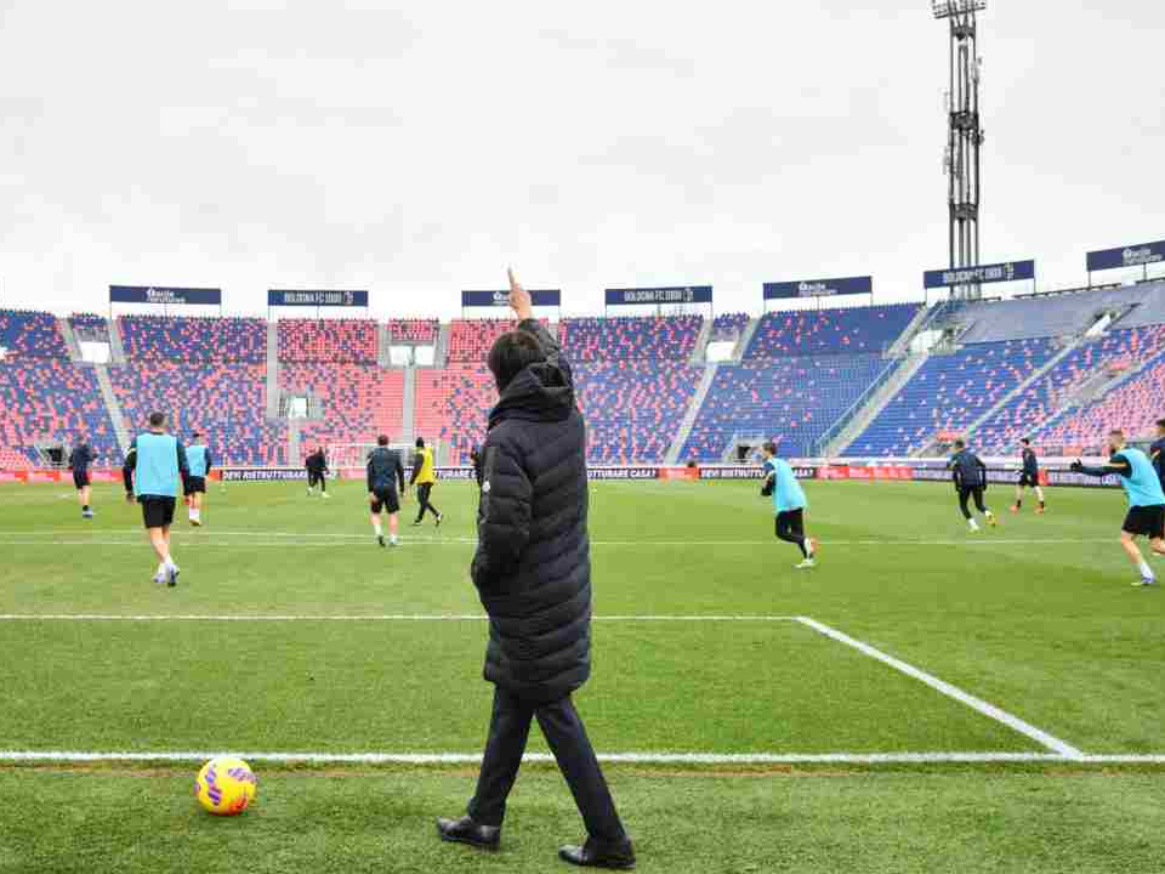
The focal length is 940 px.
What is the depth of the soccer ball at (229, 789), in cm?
439.8
